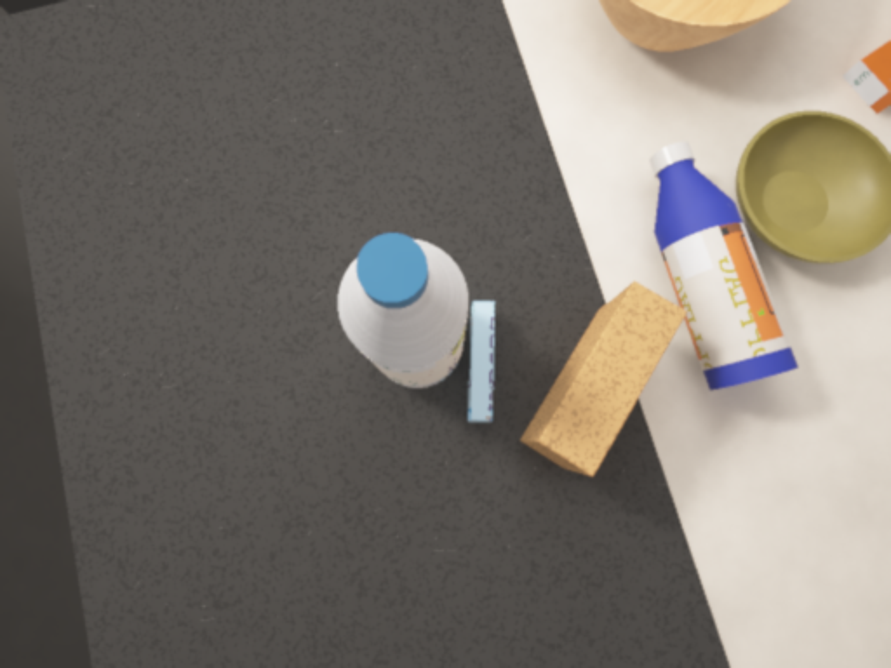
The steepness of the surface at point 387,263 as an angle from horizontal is 0 deg.
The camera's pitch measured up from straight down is 10 deg.
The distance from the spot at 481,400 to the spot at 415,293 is 17.1cm.
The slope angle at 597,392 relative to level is 0 deg.
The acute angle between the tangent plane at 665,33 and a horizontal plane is 66 deg.
